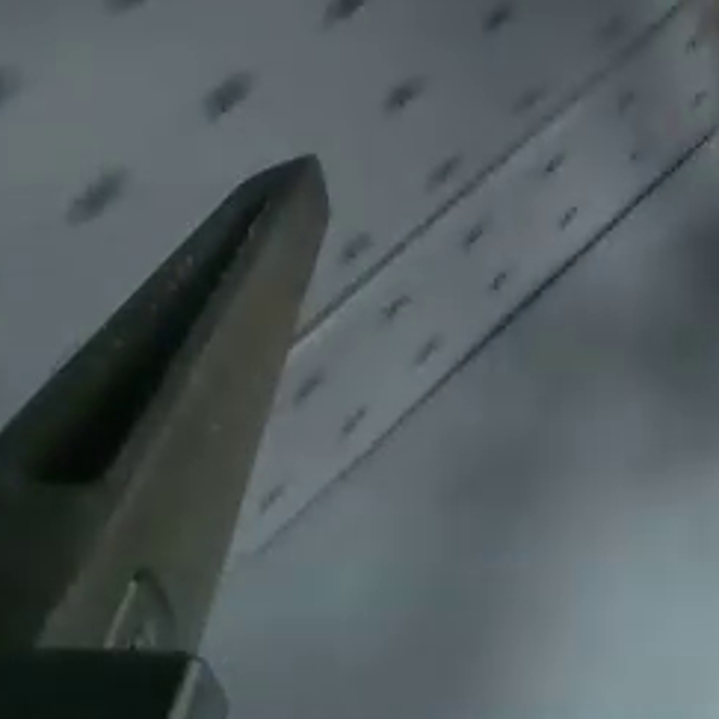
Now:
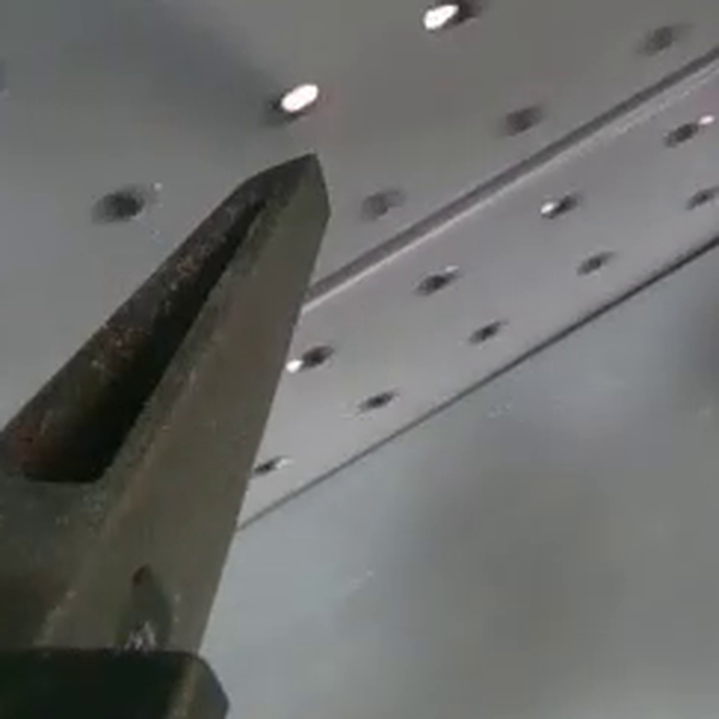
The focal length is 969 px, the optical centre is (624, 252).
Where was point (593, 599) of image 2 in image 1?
[556, 530]
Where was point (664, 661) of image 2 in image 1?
[622, 557]
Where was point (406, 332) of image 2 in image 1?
[369, 359]
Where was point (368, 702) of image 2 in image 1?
[396, 661]
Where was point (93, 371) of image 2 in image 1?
on the gripper
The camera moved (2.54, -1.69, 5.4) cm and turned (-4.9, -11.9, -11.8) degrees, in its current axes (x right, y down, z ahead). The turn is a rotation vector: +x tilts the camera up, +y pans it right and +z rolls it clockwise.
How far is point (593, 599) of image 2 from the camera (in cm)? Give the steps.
Same point in image 1: (556, 530)
Lens distortion: small
Without the rotation = (556, 530) rotated by (4.9, 11.9, 11.8) degrees = (710, 444)
Disparity in y = 444 − 599 = -155 px
Pixels from centre = 444 − 252 = 192 px
Depth = (focal length × move down − pixels from centre × move ahead) ÷ disparity = (969 × (-1.69) − 192 × 5.4) ÷ (-155) = (-1637.61 − 1036.8) ÷ (-155) = -2674.41 ÷ (-155) = 17.3 cm
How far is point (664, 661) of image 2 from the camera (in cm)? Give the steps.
Same point in image 1: (622, 557)
Lens distortion: small
Without the rotation = (622, 557) rotated by (4.9, 11.9, 11.8) degrees = (768, 486)
Disparity in y = 486 − 661 = -175 px
Pixels from centre = 486 − 252 = 234 px
Depth = (focal length × move down − pixels from centre × move ahead) ÷ disparity = (969 × (-1.69) − 234 × 5.4) ÷ (-175) = (-1637.61 − 1263.6) ÷ (-175) = -2901.21 ÷ (-175) = 16.6 cm
